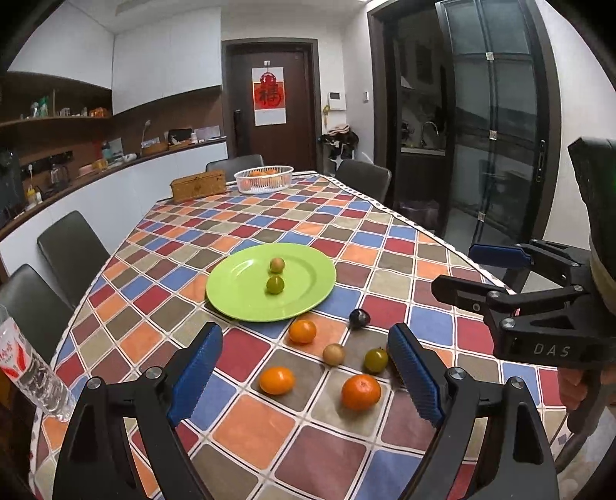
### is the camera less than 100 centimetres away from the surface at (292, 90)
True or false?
False

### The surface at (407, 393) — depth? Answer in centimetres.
About 22 centimetres.

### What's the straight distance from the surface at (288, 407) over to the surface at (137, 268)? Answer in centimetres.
My estimate is 49 centimetres.

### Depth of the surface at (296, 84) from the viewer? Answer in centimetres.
It's 202 centimetres away.

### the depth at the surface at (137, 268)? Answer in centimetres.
It's about 47 centimetres away.

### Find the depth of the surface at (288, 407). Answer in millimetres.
Depth: 217 millimetres.

